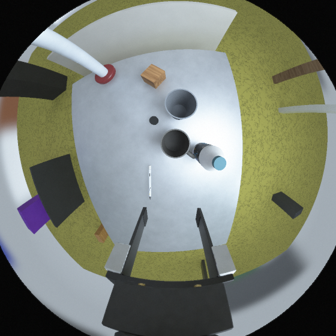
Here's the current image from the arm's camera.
The distance from the mug at pixel 176,144 to the pen at pixel 149,181 is 0.16 m.
From the viewpoint of this photo, the block at pixel 154,75 is 0.27 m away.
From the block at pixel 154,75 to pixel 84,235 it is 2.77 m.
Checking the pen at pixel 149,181 against the cap at pixel 154,120, the farther from the camera turns out to be the pen.
Of the pair the cup at pixel 181,103 and the bottle at pixel 209,156, the one farther out is the cup.
Comparing the mug at pixel 176,144 with pixel 177,238, the nearer to the camera is the mug at pixel 176,144.
Looking at pixel 133,175 and pixel 235,233, the camera sits closer to pixel 133,175.
